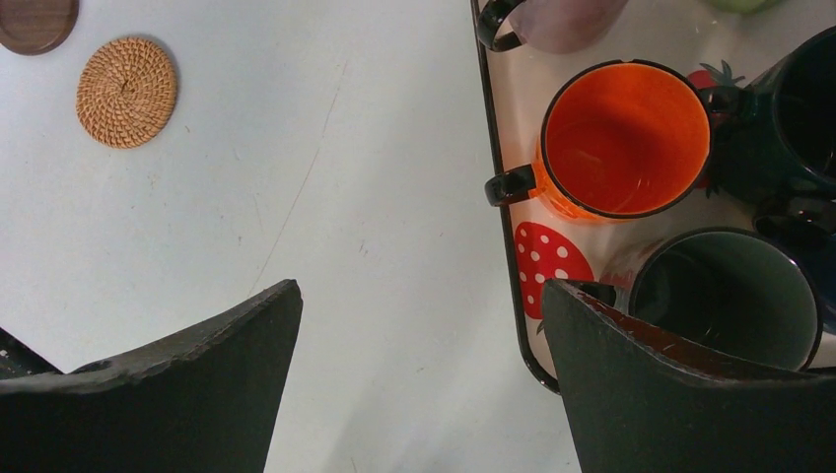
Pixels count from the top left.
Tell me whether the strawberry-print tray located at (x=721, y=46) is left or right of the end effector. right
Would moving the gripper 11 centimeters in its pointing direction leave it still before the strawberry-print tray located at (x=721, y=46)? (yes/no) yes
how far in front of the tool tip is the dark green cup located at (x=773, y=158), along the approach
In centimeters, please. approx. 9.8 centimeters
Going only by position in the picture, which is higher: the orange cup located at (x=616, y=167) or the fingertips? the orange cup located at (x=616, y=167)
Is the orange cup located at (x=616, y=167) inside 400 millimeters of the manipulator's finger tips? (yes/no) yes
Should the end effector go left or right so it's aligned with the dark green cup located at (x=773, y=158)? right
